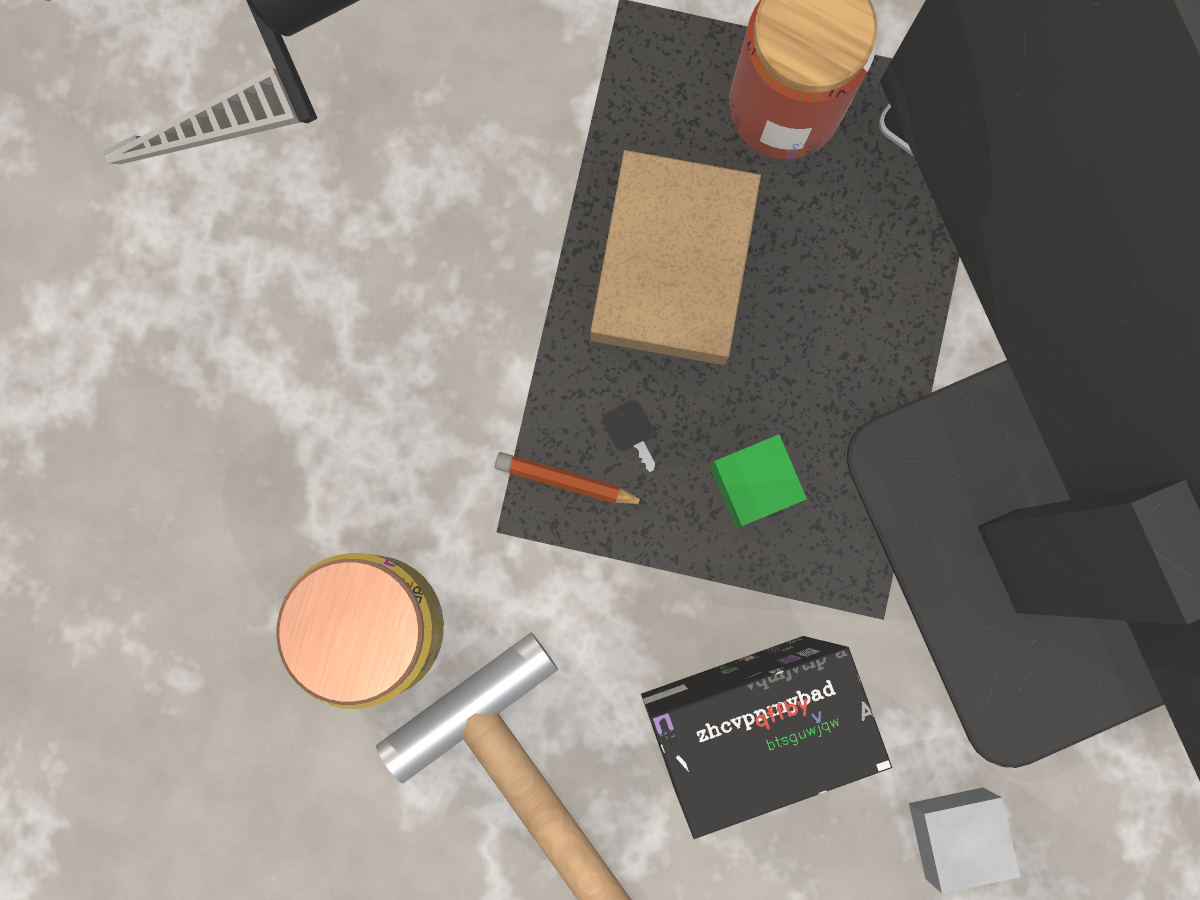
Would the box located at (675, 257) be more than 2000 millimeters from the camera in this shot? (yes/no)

No.

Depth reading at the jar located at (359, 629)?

Roughly 848 millimeters.

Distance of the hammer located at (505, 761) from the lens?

Roughly 912 millimeters.

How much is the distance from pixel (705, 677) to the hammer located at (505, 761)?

Roughly 125 millimeters.

